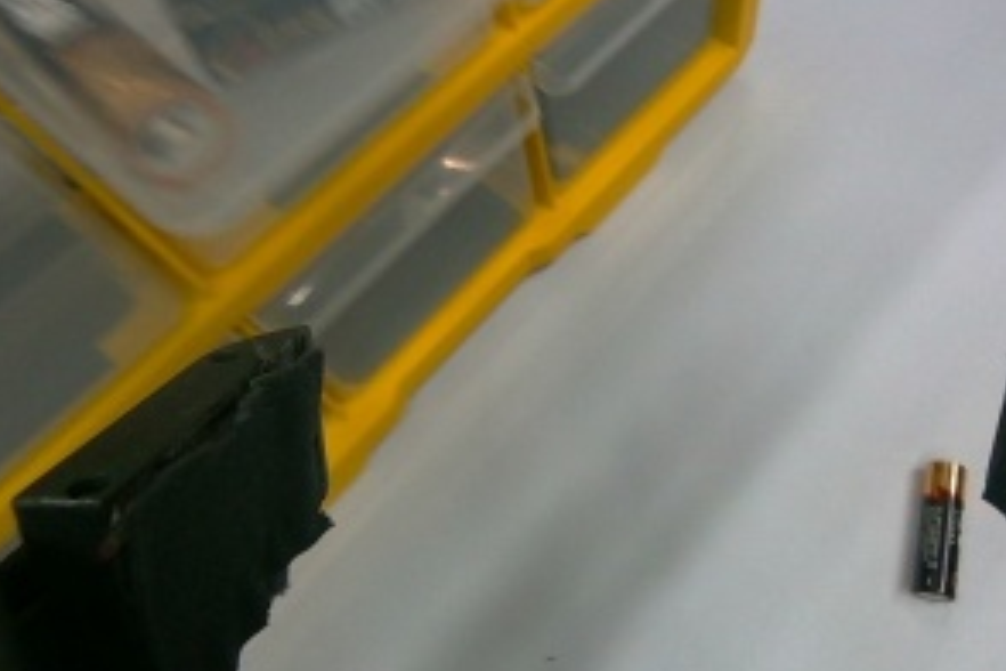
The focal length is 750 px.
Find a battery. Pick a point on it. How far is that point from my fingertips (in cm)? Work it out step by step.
Where the fingertips would meet: pixel (652, 389), depth ≈ 11.4 cm
Battery: pixel (942, 491), depth ≈ 26.7 cm
Ahead = object depth − fingertip depth = 26.7 − 11.4 = 15.3 cm
Right of the fingertips ≈ 11.8 cm
Down from the fingertips ≈ 4.7 cm
Straight-line distance = √(ahead² + right² + down²) = √(15.3² + 11.8² + 4.7²) = 19.9 cm
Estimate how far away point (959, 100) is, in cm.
35.4
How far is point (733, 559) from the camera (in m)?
0.28
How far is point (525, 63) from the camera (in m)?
0.24
